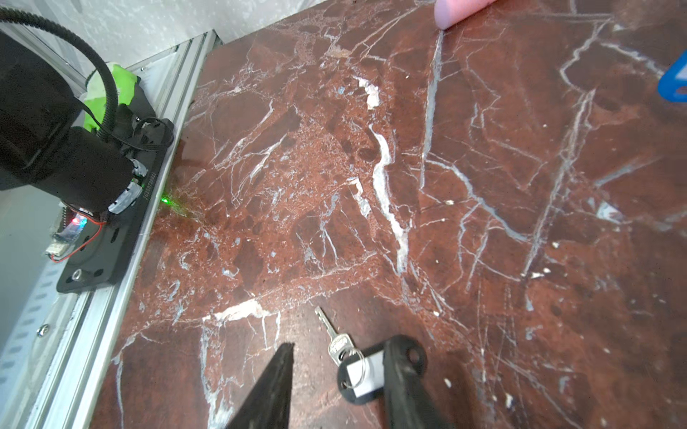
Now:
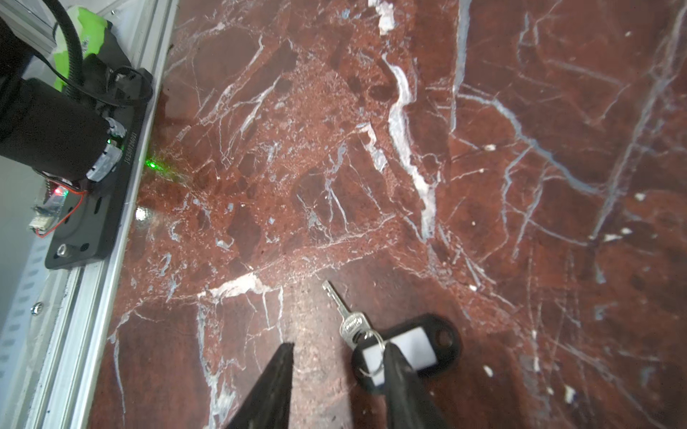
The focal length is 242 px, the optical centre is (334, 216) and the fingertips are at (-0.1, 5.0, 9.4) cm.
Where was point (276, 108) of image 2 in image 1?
[281, 160]
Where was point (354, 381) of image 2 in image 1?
[338, 394]
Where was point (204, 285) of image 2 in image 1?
[209, 310]
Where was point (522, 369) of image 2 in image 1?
[473, 381]
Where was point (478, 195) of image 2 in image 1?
[440, 239]
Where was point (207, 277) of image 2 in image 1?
[212, 303]
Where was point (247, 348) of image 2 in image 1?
[246, 367]
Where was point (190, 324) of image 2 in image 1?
[194, 345]
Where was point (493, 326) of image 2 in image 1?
[452, 345]
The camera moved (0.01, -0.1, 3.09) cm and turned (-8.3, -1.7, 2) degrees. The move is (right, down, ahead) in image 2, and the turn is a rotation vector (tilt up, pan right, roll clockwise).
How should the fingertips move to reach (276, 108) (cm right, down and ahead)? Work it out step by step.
Match in image 1: (281, 160)
Lens distortion: small, but non-square pixels can throw off triangulation
Depth by eye ≈ 19.0 cm
Right of the camera ≈ -4.6 cm
Down from the camera ≈ -8.0 cm
From the fingertips = (right, down, depth) − fingertips = (-4.6, -8.0, 19.0) − (-0.1, 5.0, 9.4) = (-4.5, -13.0, 9.6) cm
Between the fingers? no
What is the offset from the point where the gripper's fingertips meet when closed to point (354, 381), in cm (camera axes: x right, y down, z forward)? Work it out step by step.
Match in image 1: (338, 394)
Lens distortion: small
Without the rotation = (338, 394) rotated by (8.3, 1.7, -2) degrees = (350, 345)
Parallax in y = 345 − 381 = -36 px
Pixels from centre = 345 − 216 = 129 px
Depth = (focal length × move down − pixels from centre × move ahead) / parallax = (242 × (-0.1) − 129 × 3.09) / (-36) = (-24.2 − 398.61) / (-36) = -422.81 / (-36) = 11.7 cm
Right of the camera ≈ 0.9 cm
Down from the camera ≈ 7.5 cm
From the fingertips = (right, down, depth) − fingertips = (0.9, 7.5, 11.7) − (-0.1, 5.0, 9.4) = (1.0, 2.5, 2.3) cm
Between the fingers? no
